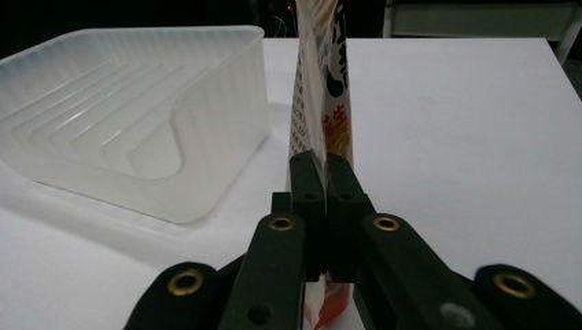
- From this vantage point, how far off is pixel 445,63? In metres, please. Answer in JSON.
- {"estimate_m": 0.347}
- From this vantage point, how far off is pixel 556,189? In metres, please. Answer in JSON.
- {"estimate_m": 0.195}
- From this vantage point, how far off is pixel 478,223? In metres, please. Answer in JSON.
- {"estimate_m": 0.182}
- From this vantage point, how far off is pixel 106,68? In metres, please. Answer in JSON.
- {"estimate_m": 0.309}
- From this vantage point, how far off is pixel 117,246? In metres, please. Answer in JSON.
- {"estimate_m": 0.204}
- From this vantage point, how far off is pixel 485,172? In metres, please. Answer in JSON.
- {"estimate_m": 0.213}
